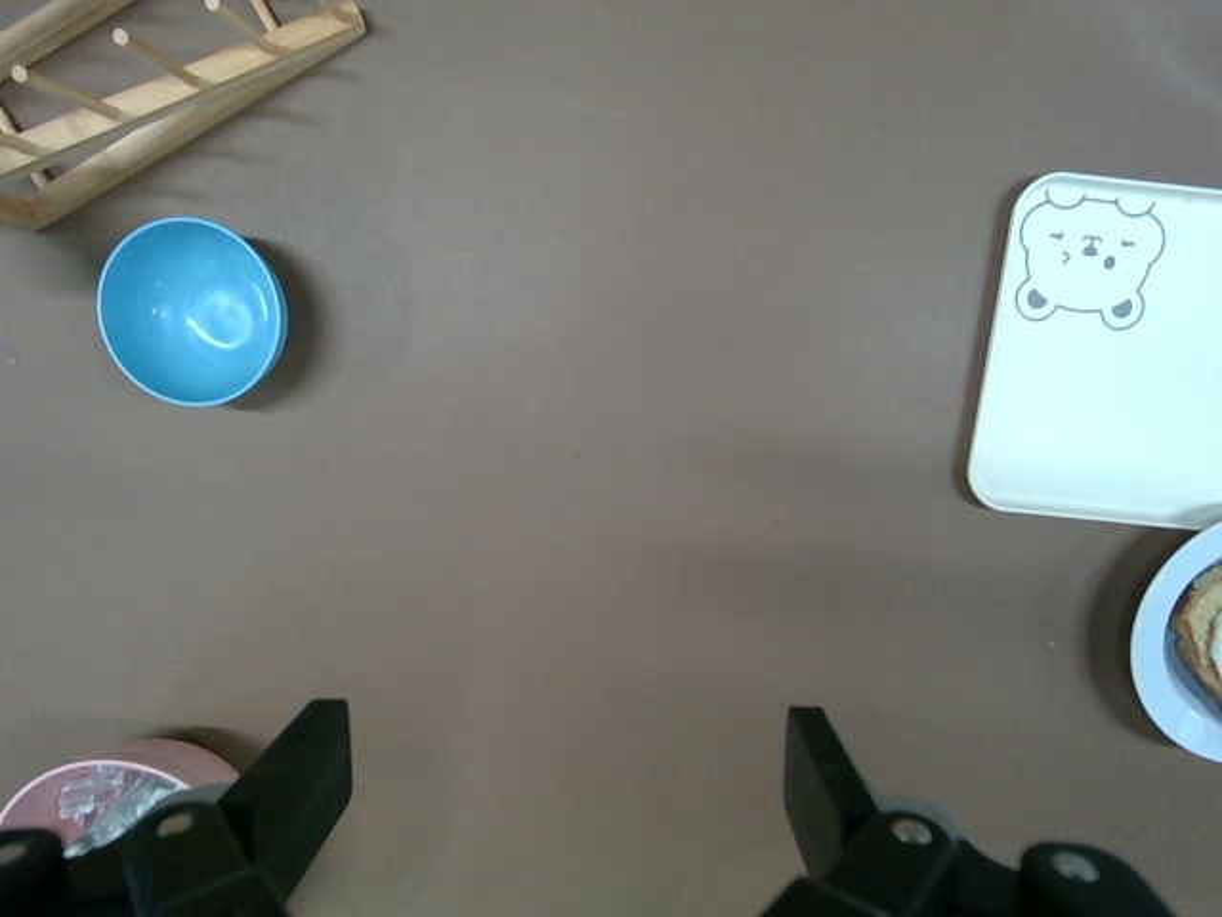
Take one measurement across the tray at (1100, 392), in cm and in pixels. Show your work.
Physical size ≈ 26.9 cm
Edge pixels: (1092, 517), (1125, 181)
Apparent size = √((1125 - 1092)² + (517 - 181)²) = 338 px
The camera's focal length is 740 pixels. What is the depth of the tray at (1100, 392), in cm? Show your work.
Depth = focal length · physical size / apparent size = 740 · 26.9 / 338 = 58.9 cm
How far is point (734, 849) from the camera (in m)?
0.655
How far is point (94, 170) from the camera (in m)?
0.557
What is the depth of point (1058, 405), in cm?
60.0
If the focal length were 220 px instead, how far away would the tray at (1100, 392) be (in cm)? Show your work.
Depth = focal length · physical size / apparent size = 220 · 26.9 / 338 = 17.5 cm
